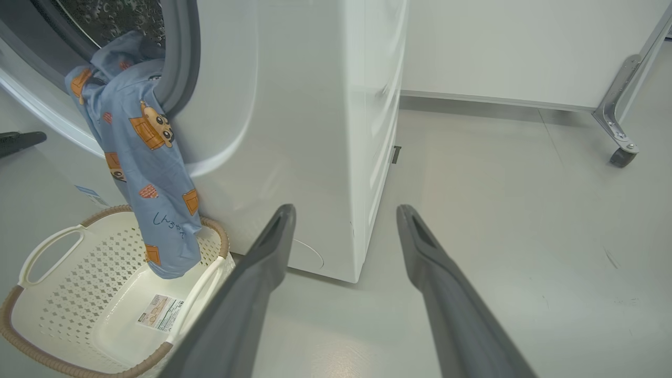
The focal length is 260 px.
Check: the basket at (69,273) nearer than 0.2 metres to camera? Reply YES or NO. NO
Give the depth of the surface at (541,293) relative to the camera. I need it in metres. I'd say 0.435 metres.
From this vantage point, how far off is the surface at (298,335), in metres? Around 0.423 metres.
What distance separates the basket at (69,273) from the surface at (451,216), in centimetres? ~73.0 centimetres
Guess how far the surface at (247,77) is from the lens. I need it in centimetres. The depth is 22.6 centimetres.
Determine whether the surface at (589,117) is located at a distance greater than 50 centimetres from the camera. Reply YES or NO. YES
